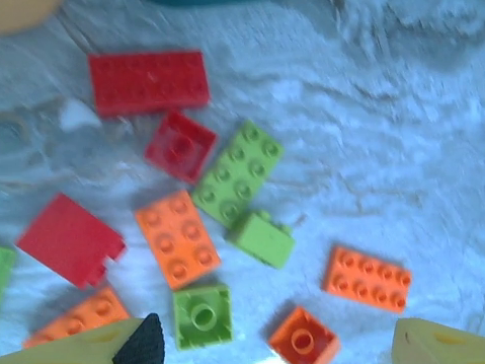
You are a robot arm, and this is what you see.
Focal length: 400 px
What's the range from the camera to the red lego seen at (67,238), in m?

0.192 m

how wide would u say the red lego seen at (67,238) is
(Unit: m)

0.040 m

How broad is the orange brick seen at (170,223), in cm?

3.1 cm

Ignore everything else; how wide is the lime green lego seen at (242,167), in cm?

3.1 cm

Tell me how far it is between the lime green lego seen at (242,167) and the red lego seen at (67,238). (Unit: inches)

4.2 in

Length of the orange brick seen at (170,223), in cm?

4.8 cm

